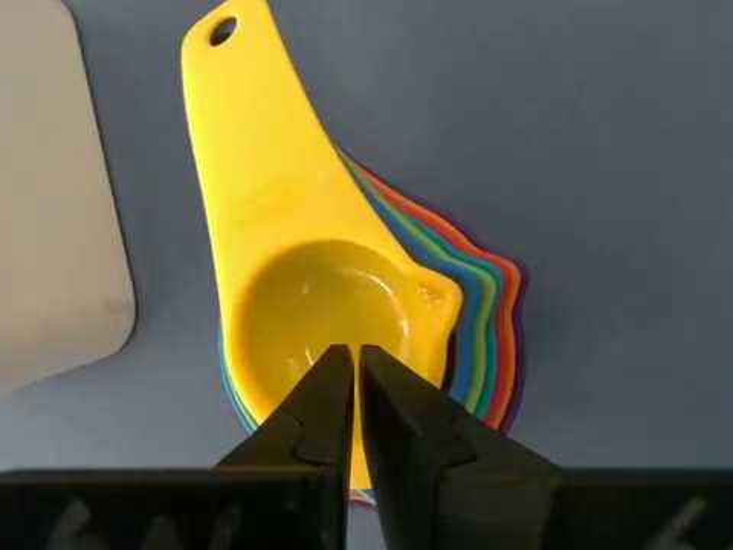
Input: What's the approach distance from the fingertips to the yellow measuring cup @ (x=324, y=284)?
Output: 0.8 in
